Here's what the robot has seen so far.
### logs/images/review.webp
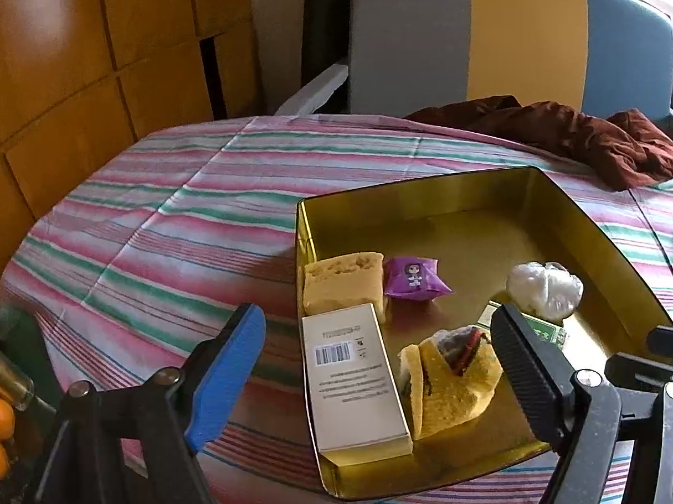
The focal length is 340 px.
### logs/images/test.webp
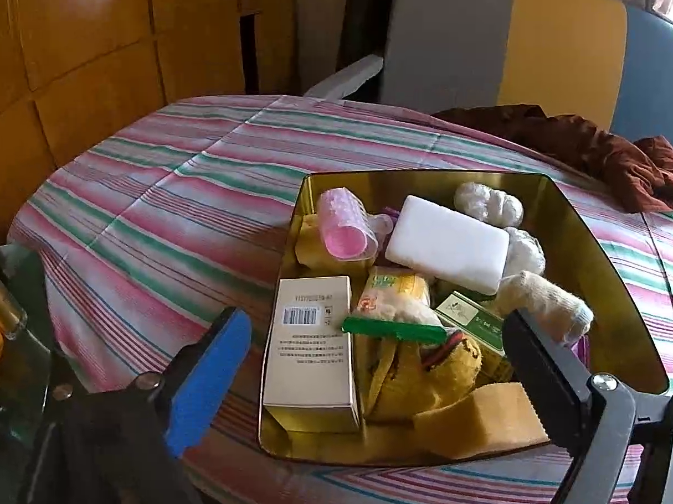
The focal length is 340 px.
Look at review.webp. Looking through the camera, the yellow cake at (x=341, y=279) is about 27.2 centimetres away.
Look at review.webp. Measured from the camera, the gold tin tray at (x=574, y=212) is 30.7 centimetres away.
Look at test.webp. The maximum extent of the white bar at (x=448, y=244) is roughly 9.6 centimetres.
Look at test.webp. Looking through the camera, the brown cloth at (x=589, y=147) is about 45.2 centimetres away.
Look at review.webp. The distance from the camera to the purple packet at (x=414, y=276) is 27.4 centimetres.
